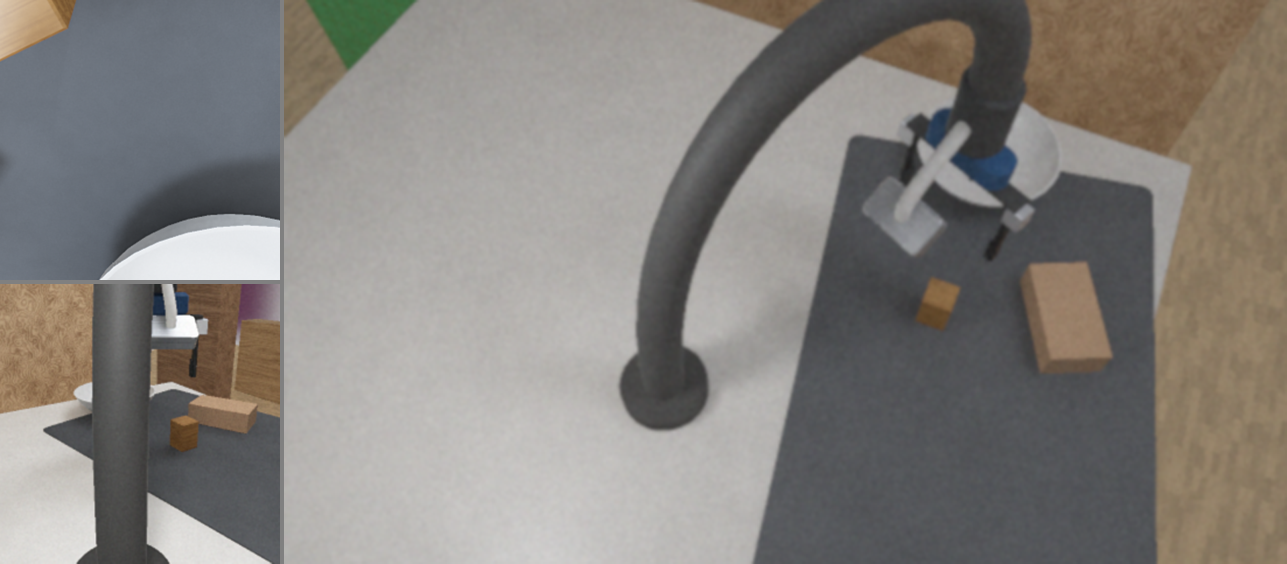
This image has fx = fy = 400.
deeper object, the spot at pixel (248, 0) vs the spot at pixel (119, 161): spot at pixel (119, 161)
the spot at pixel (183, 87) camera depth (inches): 7.9
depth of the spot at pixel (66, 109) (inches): 8.0
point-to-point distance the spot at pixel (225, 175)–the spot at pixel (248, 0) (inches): 3.9
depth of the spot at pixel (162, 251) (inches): 10.3
